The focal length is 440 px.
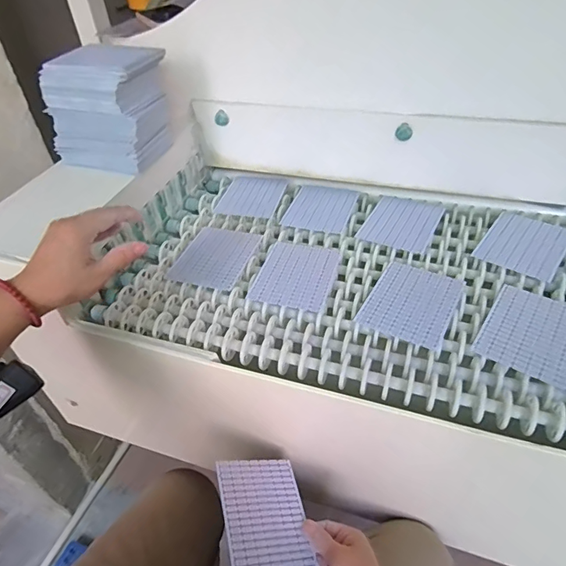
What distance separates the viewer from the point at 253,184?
2.651 feet

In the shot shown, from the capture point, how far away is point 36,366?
722 mm

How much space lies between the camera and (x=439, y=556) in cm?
57.5

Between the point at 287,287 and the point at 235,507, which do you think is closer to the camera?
the point at 235,507

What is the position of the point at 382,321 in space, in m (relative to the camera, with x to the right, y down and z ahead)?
(0.120, 0.047, 0.534)

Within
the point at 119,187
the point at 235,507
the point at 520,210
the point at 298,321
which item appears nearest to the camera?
the point at 235,507

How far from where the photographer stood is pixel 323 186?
2.580ft

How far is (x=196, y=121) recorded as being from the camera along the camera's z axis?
0.782 m

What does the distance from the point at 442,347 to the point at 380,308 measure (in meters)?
0.086

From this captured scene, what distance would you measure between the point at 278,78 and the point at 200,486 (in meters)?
0.673

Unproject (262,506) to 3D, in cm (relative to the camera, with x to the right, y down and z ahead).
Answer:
(-2.4, 26.0, 50.7)

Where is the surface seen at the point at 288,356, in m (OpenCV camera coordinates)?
(0.007, 0.087, 0.520)

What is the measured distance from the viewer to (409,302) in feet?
1.823

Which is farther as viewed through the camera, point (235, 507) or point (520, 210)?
point (520, 210)

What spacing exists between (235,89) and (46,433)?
96.7cm

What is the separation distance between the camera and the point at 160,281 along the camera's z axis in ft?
2.054

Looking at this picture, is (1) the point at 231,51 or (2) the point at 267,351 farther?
(1) the point at 231,51

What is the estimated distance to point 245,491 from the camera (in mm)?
513

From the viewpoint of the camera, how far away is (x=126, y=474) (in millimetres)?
1397

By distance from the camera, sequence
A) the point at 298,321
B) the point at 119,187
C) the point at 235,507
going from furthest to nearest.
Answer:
the point at 119,187 > the point at 298,321 > the point at 235,507

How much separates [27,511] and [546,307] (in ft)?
4.849

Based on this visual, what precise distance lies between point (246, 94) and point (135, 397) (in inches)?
21.19

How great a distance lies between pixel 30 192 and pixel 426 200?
2.017 ft
